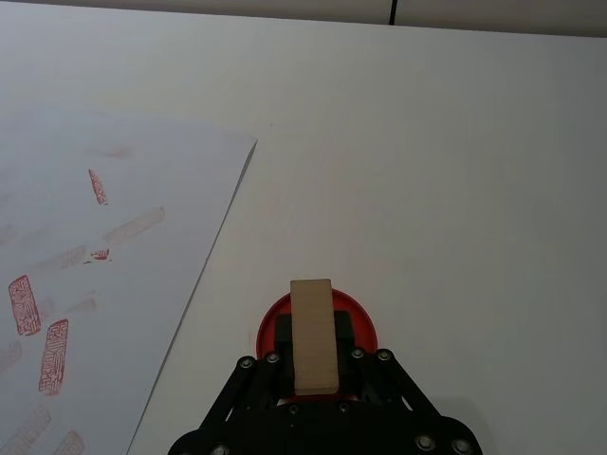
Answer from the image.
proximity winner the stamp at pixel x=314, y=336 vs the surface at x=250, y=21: stamp at pixel x=314, y=336
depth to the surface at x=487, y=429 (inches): 7
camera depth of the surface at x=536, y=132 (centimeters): 28
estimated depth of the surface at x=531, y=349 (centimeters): 21
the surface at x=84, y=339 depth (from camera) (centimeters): 22
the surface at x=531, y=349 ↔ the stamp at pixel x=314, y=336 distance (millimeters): 134
